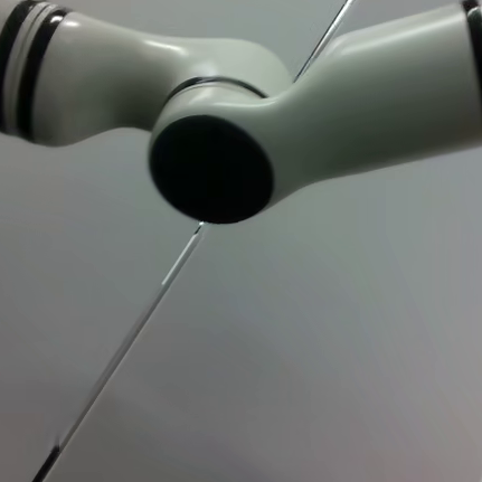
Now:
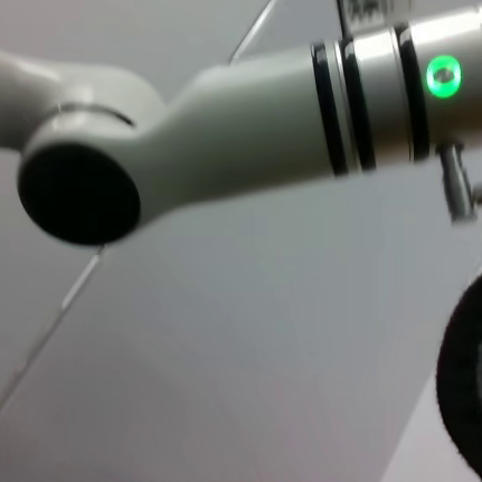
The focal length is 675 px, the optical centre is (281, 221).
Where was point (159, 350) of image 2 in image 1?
[256, 329]
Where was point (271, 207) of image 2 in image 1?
[368, 184]
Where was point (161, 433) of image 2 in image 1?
[259, 411]
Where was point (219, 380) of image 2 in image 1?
[316, 360]
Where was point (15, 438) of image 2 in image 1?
[120, 412]
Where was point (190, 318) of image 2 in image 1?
[287, 297]
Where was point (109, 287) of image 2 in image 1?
[207, 265]
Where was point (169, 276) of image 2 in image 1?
[266, 255]
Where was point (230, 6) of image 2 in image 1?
out of view
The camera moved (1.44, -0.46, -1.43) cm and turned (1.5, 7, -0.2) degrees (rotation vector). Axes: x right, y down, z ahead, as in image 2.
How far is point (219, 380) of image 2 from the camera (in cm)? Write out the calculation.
Same point in image 1: (316, 360)
Lens distortion: small
With the camera's turn undone = (316, 360) rotated by (-1.5, -7, 0.2) degrees = (233, 379)
Disparity in x = 233 - 219 = 14 px
Pixels from centre = 233 - 281 = -48 px
Depth = (focal length * move right - pixels from centre * move ahead) / disparity = (675 * 1.44 - (-48) * (-1.43)) / 14 = (972 - 68.64) / 14 = 903.36 / 14 = 64.5 cm
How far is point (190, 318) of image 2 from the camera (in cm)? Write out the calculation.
Same point in image 1: (287, 297)
Lens distortion: small
With the camera's turn undone = (287, 297) rotated by (-1.5, -7, 0.2) degrees = (204, 315)
Disparity in x = 204 - 190 = 14 px
Pixels from centre = 204 - 281 = -77 px
Depth = (focal length * move right - pixels from centre * move ahead) / disparity = (675 * 1.44 - (-77) * (-1.43)) / 14 = (972 - 110.11) / 14 = 861.89 / 14 = 61.6 cm
